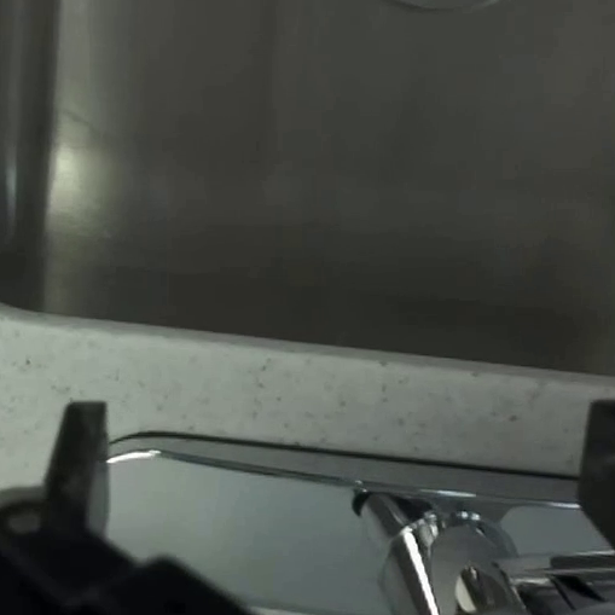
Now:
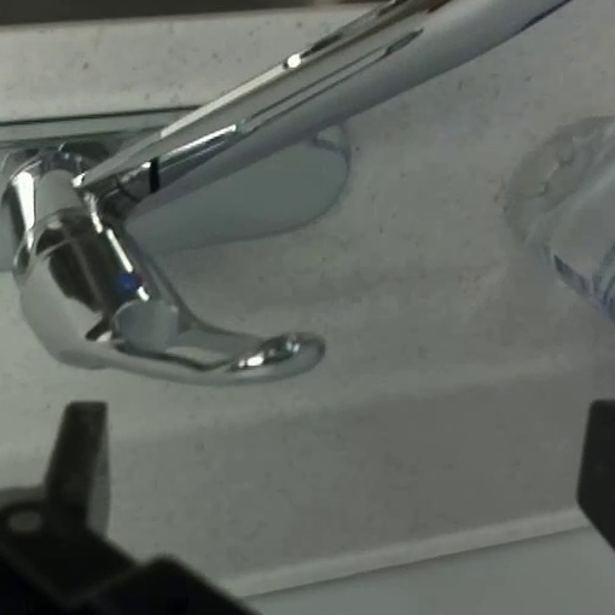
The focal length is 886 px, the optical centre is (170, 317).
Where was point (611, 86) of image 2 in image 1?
out of view
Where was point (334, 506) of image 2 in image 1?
out of view
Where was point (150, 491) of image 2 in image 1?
out of view
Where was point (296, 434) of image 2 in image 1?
out of view
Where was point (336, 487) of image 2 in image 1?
out of view
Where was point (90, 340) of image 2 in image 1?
out of view
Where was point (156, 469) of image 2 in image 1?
out of view
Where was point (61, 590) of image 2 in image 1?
on the gripper
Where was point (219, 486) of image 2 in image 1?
out of view
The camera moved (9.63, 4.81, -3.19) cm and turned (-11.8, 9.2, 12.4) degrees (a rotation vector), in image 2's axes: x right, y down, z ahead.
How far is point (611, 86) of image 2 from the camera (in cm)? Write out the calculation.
Match in image 1: out of view, so can't triangulate
Estimated depth ≈ 40.8 cm
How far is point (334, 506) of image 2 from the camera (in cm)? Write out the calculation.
Match in image 1: out of view, so can't triangulate
Estimated depth ≈ 40.9 cm
